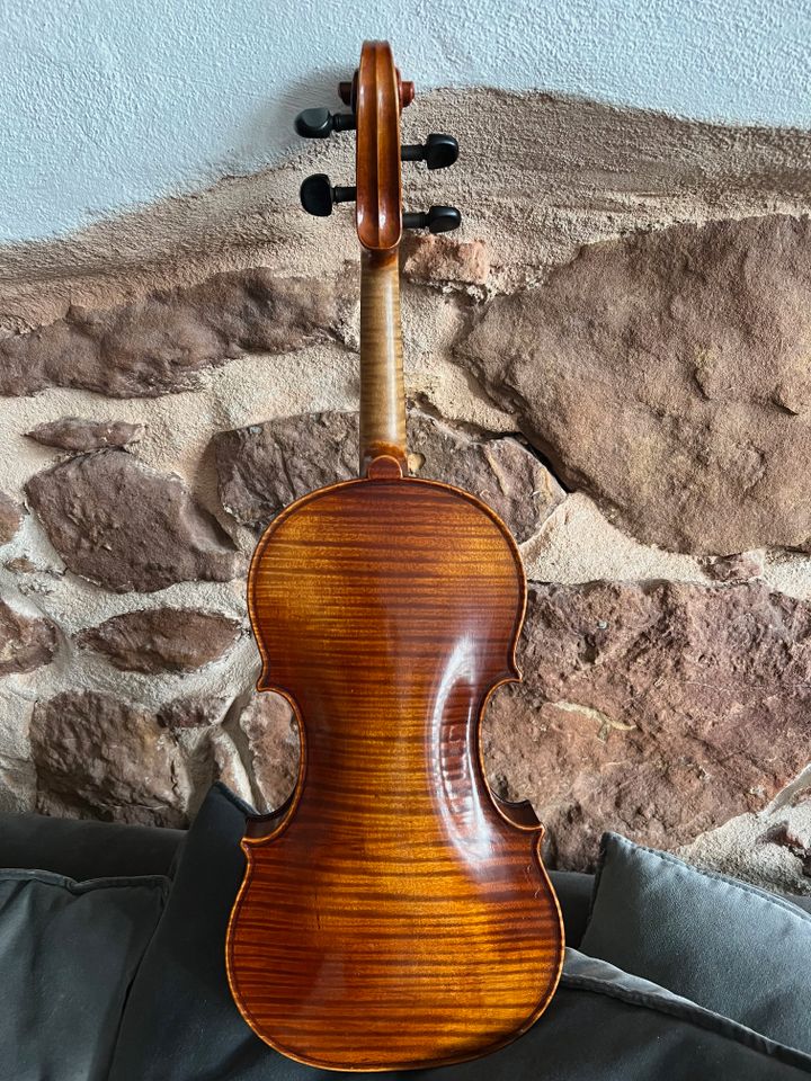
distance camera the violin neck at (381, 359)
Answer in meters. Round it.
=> ~0.71 meters
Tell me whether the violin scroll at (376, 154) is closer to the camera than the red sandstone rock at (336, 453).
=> yes
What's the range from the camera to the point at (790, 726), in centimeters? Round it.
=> ~85 centimeters
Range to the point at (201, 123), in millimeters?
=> ~759 millimeters
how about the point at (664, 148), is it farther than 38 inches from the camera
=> no
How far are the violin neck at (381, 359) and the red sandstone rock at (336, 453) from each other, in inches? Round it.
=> ~6 inches
